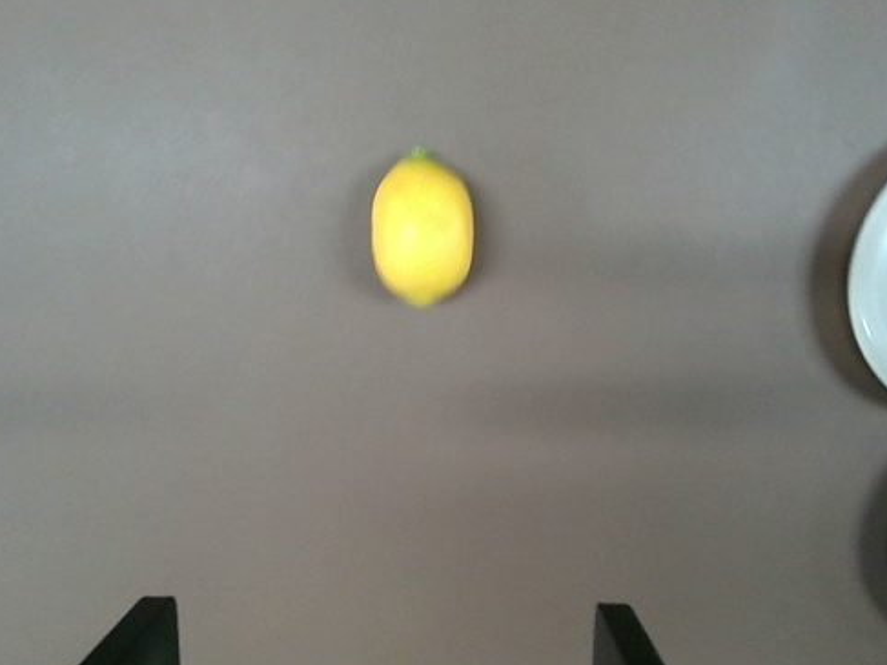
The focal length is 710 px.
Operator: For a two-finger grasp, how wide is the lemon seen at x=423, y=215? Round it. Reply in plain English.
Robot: The width across the lemon seen at x=423, y=215 works out to 6 centimetres.
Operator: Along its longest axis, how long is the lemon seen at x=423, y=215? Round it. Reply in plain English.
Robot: Judging from the image, the lemon seen at x=423, y=215 is about 9 centimetres long.
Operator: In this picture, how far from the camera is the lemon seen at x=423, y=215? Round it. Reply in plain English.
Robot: Measured from the camera, the lemon seen at x=423, y=215 is 41 centimetres away.
